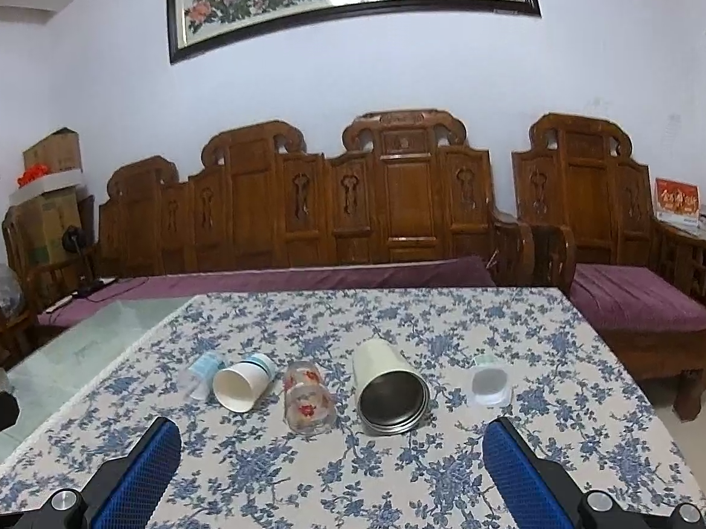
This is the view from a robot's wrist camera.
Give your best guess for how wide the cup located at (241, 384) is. About 62 millimetres
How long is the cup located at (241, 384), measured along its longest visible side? About 100 millimetres
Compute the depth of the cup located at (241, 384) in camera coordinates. About 508 millimetres
